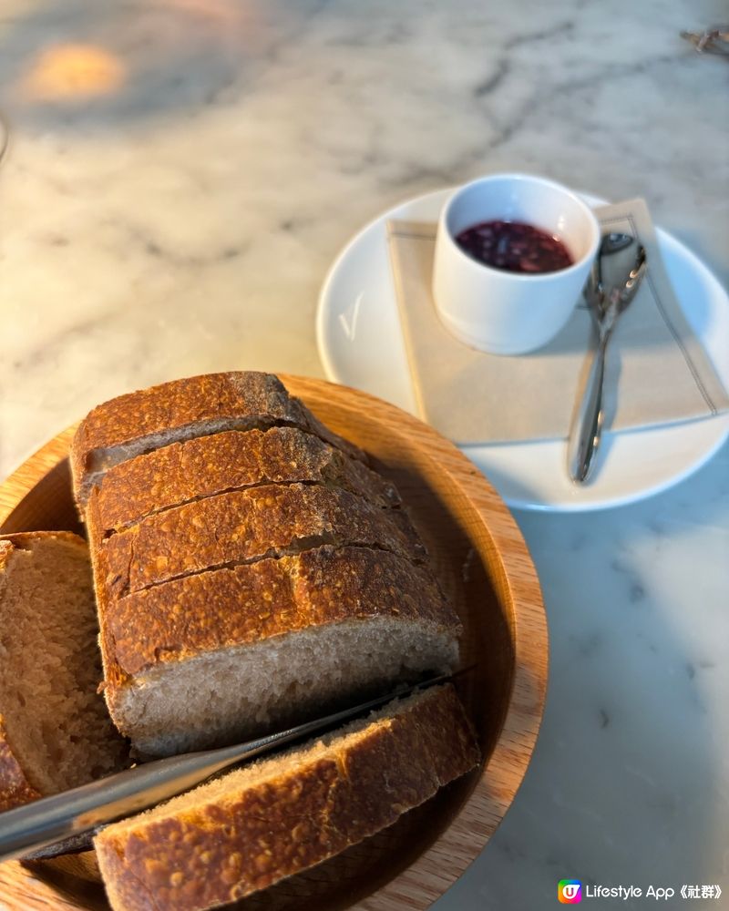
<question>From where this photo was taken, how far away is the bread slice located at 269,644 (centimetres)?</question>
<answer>Looks like 28.1 cm.</answer>
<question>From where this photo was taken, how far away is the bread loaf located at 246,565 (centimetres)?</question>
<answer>Looks like 28.6 cm.</answer>
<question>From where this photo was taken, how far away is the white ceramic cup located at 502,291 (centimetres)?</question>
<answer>Looks like 37.7 cm.</answer>
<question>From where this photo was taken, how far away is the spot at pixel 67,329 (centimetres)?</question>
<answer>Looks like 44.2 cm.</answer>
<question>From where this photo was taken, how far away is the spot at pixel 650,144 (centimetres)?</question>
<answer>Looks like 53.3 cm.</answer>
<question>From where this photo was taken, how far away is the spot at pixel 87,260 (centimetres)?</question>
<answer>Looks like 46.7 cm.</answer>
